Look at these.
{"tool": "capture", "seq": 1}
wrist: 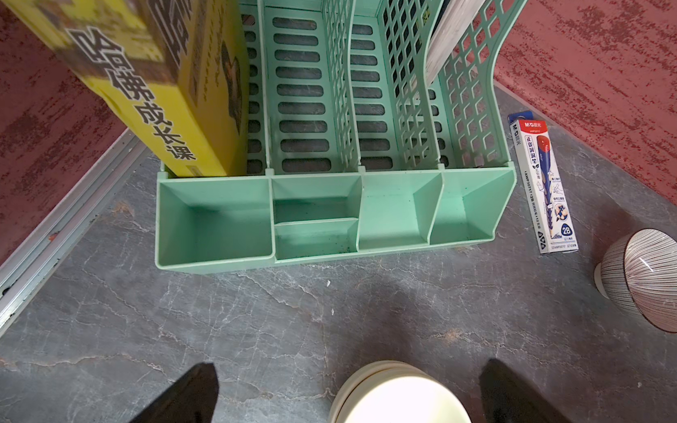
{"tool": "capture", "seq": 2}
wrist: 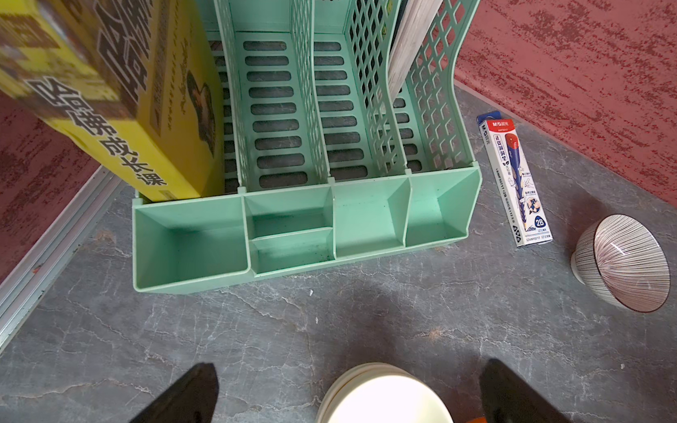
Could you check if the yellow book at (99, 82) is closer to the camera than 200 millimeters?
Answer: yes
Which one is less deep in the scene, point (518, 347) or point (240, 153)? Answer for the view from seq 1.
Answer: point (240, 153)
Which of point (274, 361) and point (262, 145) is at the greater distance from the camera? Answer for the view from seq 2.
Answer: point (262, 145)
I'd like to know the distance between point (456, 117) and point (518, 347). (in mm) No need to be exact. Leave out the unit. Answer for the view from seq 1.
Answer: 282
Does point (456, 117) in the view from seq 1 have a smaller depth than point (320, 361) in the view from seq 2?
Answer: no
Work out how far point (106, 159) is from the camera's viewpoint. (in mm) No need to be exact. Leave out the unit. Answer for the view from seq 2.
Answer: 170
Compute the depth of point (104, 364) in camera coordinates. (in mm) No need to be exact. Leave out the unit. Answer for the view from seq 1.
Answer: 254
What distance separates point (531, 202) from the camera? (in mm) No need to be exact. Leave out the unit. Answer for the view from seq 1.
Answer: 371
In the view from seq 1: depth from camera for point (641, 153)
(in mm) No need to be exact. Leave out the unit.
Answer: 419
